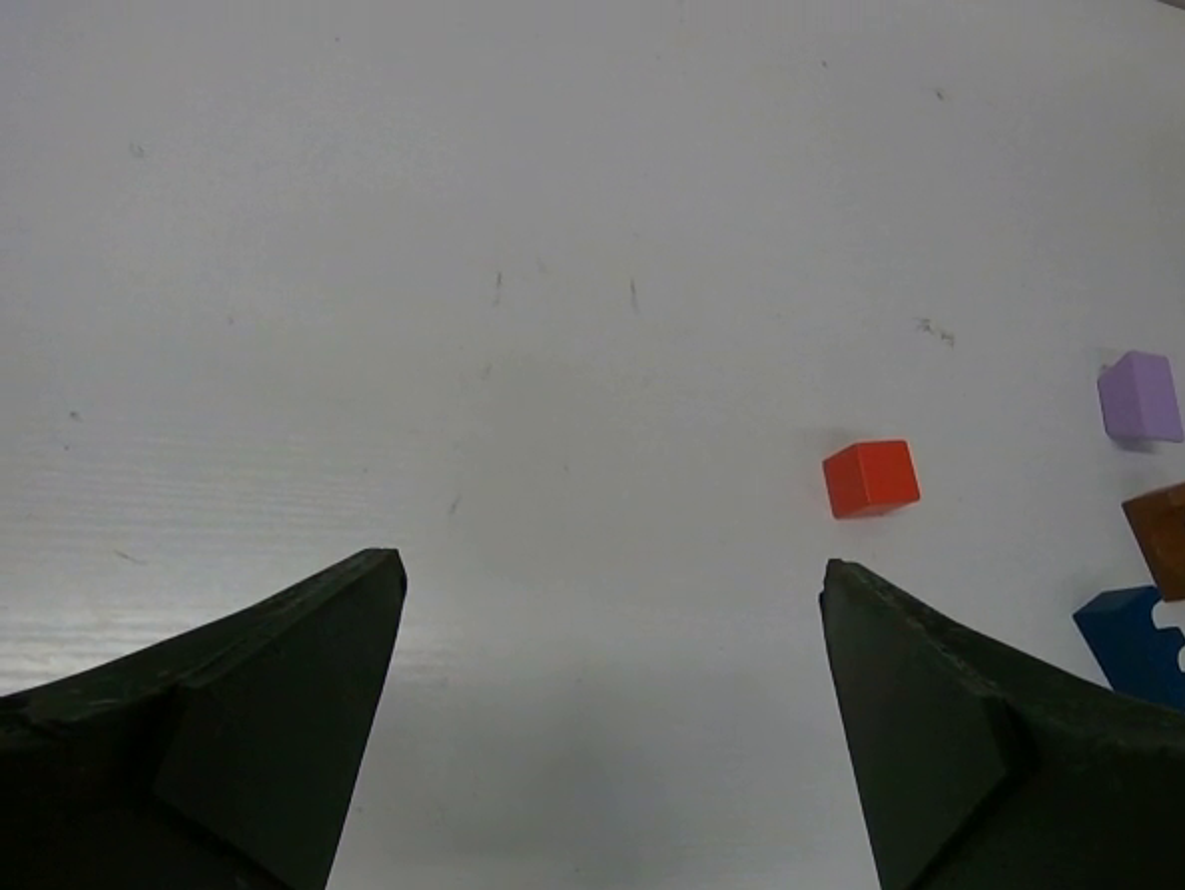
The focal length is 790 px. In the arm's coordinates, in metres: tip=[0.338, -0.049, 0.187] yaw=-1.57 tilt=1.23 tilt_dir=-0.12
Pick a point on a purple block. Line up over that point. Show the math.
Purple block: pixel (1138, 388)
Going straight down, the gripper lands at: (478, 662)
Gap right in the image ≈ 0.347 m
Gap up in the image ≈ 0.162 m
Image right, in the arm's axes = (cos(yaw), sin(yaw)) = (cos(-1.57), sin(-1.57)) = (0.001, -1.000)
Image up, in the arm's axes = (-sin(yaw), cos(yaw)) = (1.000, 0.001)
Move = gap right × image right + gap up × image up = 0.347 × (0.001, -1.000) + 0.162 × (1.000, 0.001) = (0.162, -0.347) m
Target = tip + move = (0.338, -0.049) + (0.162, -0.347) = (0.500, -0.396) m
Length of the move = √(0.162² + (-0.347)²) = 0.383 m
Already lined up (within 0.02 m)? 0.383 ≥ 0.02, so no
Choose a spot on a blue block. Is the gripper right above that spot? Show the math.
Blue block: pixel (1138, 653)
Going straight down, the gripper lands at: (478, 662)
Gap right in the image ≈ 0.316 m
Gap up in the image ≈ 0.015 m
Image right, in the arm's axes = (cos(yaw), sin(yaw)) = (cos(-1.57), sin(-1.57)) = (0.001, -1.000)
Image up, in the arm's axes = (-sin(yaw), cos(yaw)) = (1.000, 0.001)
Move = gap right × image right + gap up × image up = 0.316 × (0.001, -1.000) + 0.015 × (1.000, 0.001) = (0.015, -0.316) m
Target = tip + move = (0.338, -0.049) + (0.015, -0.316) = (0.353, -0.365) m
Length of the move = √(0.015² + (-0.316)²) = 0.316 m
Lined up (within 0.02 m)? 0.316 ≥ 0.02, so no
